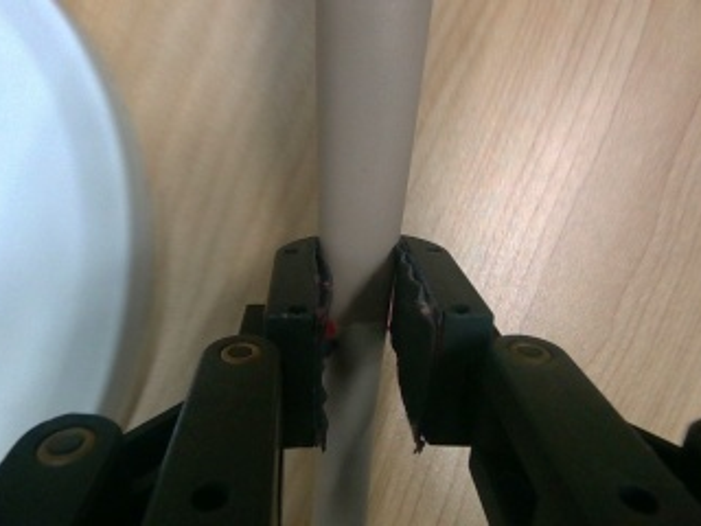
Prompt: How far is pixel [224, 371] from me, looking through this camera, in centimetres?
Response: 6.7

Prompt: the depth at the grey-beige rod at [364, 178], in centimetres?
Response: 8.2

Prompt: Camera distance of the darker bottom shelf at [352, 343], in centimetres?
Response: not found

